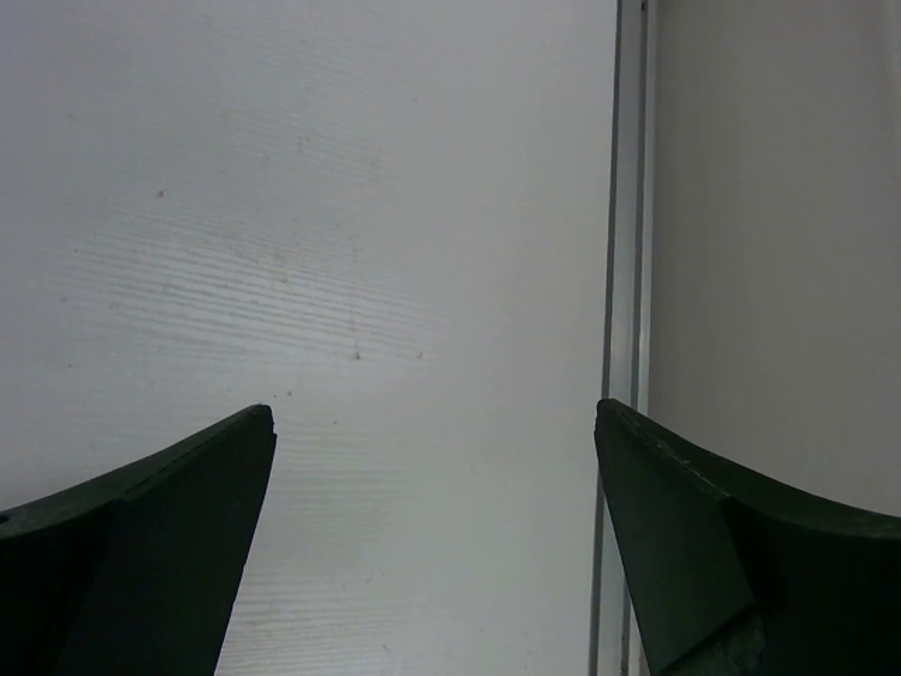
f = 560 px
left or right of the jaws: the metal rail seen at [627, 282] right
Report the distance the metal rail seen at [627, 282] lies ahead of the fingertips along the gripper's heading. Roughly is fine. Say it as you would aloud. nine inches
